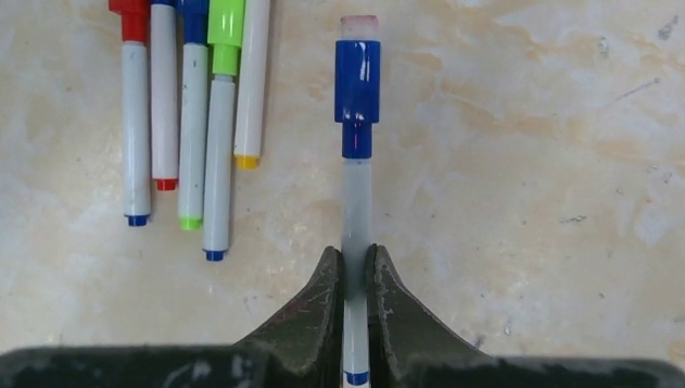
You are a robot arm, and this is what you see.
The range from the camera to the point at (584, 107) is 178 millimetres.
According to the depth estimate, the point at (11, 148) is 203 millimetres from the camera.
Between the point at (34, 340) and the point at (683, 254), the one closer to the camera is the point at (683, 254).
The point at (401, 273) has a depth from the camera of 192 millimetres.
